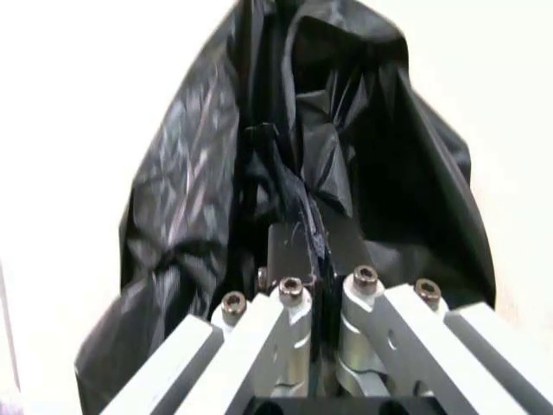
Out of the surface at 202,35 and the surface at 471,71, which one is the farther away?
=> surface at 202,35
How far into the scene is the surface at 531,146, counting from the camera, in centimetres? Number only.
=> 20.6
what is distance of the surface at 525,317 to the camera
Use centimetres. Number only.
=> 21.9
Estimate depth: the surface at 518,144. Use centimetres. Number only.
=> 20.9
